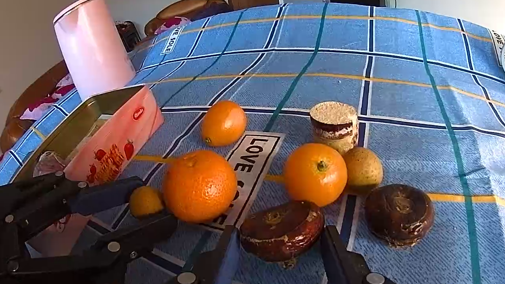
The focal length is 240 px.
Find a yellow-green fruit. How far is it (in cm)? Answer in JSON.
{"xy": [363, 170], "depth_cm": 13.1}
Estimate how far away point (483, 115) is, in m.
0.174
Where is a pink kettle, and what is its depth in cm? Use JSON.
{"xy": [92, 47], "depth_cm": 31.0}
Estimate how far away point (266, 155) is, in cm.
18.0
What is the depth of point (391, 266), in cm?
10.7
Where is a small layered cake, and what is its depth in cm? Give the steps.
Pixel: (334, 128)
Edge pixels: (312, 130), (357, 124)
Size in the image = sqrt((357 - 312)^2 + (130 - 124)^2) = 45 px
Physical size: about 3.1 cm
Depth = focal length * physical size / size in the image = 240 * 3.1 / 45 = 16.5 cm
